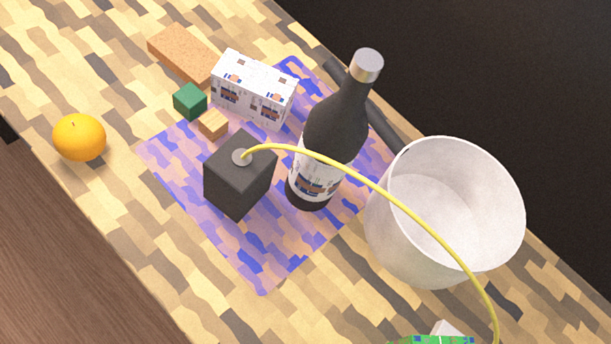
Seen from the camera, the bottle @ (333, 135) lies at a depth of 503 millimeters.
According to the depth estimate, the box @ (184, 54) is 735 millimeters from the camera.
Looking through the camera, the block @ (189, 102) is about 681 millimeters away.
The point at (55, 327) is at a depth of 1105 millimeters.
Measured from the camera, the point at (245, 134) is 591 millimeters away.
